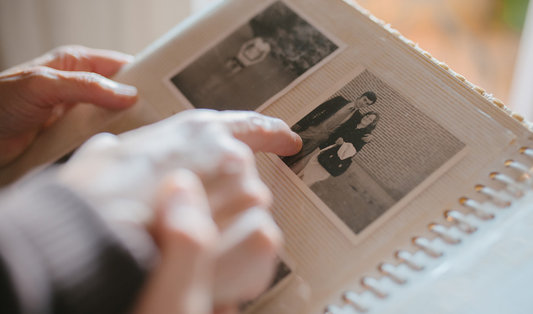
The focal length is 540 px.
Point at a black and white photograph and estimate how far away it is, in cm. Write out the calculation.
Position in the image: (368, 151)
Endpoints: (289, 167), (451, 133)
Size in pixels = √((451 − 289)² + (167 − 133)²) = 166 px
Physical size ≈ 9.0 cm
Distance from the camera = focal length × physical size / size in pixels = 540 × 9.0 / 166 = 29.3 cm
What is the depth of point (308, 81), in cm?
32.7
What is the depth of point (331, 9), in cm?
34.3
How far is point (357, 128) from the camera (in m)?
0.301
